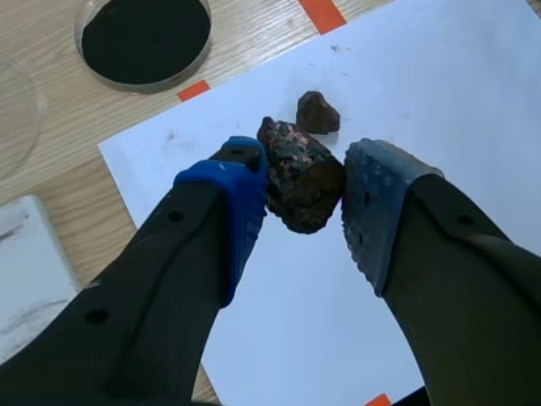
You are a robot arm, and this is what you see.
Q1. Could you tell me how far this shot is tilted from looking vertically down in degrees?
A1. 15

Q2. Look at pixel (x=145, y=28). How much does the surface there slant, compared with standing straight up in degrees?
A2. 89

